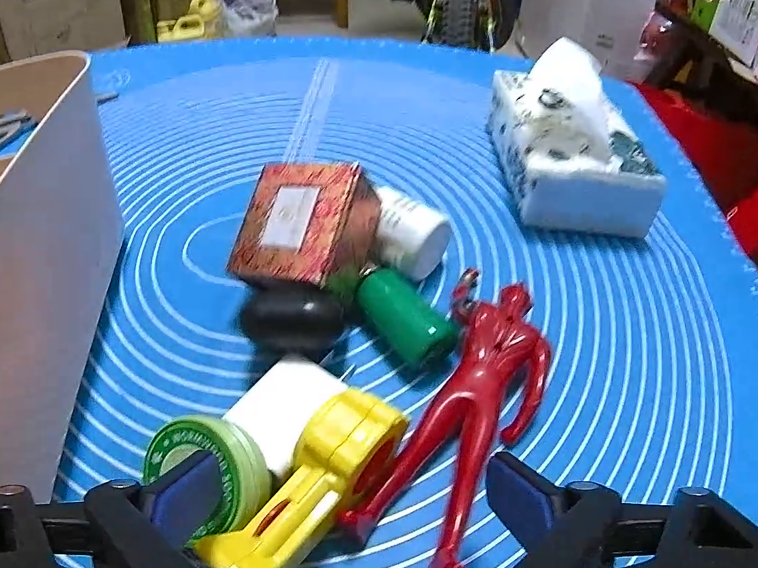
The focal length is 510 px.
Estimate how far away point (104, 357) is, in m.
0.23
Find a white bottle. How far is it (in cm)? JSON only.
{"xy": [414, 233], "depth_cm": 24.1}
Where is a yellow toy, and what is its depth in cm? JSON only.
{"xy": [346, 446], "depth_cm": 16.5}
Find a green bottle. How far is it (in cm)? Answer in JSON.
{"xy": [422, 335], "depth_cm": 21.8}
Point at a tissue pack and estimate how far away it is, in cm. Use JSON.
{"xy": [577, 169], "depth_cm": 26.0}
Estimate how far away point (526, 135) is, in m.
0.28
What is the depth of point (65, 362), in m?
0.19
